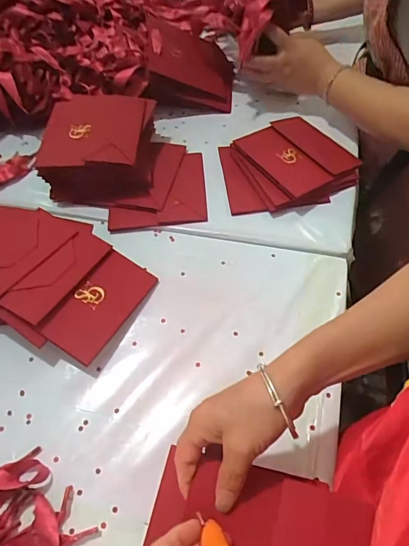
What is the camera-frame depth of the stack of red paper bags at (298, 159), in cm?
60.0
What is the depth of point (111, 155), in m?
0.561
